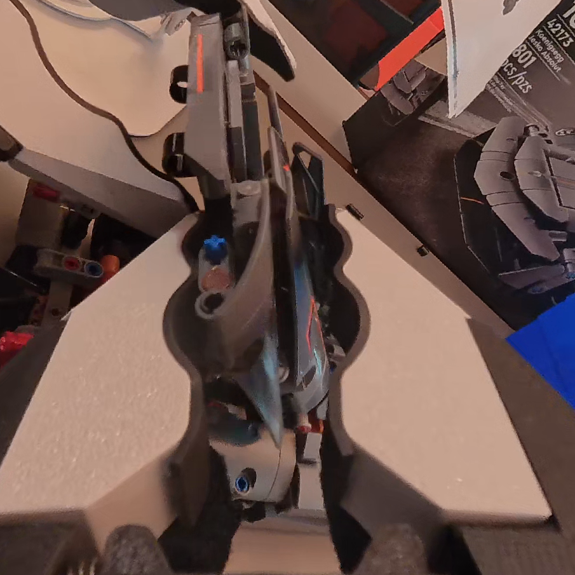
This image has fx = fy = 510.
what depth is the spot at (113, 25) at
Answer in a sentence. The distance between the lens and the spot at (113, 25) is 326 mm.
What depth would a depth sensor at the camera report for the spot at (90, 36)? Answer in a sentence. Seen from the camera, the spot at (90, 36) lies at a depth of 304 mm.
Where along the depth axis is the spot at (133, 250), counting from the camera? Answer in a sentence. The camera is separated from the spot at (133, 250) by 191 mm.
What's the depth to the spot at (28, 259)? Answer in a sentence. Measured from the camera, the spot at (28, 259) is 173 mm away.
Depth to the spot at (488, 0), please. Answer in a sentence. Relative to the camera, the spot at (488, 0) sits at a depth of 254 mm.
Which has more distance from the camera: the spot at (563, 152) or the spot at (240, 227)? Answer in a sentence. Comparing the spot at (240, 227) with the spot at (563, 152), the object at greater depth is the spot at (563, 152).
